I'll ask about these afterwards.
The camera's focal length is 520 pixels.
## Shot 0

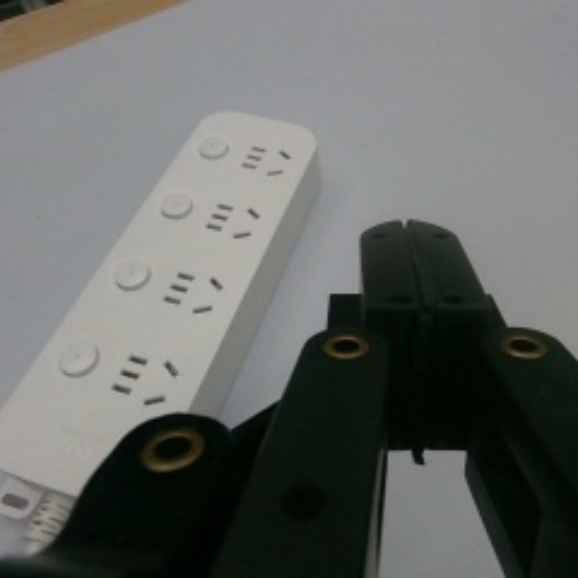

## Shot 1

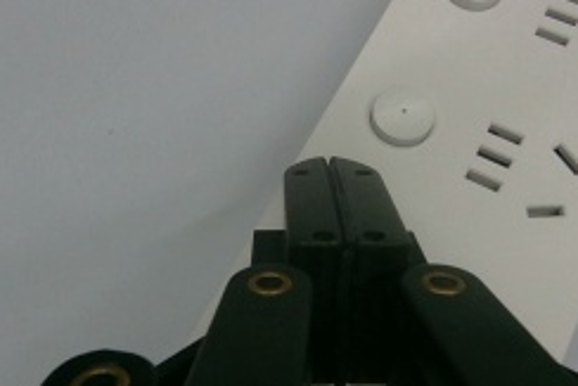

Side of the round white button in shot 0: left.
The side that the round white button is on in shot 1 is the right.
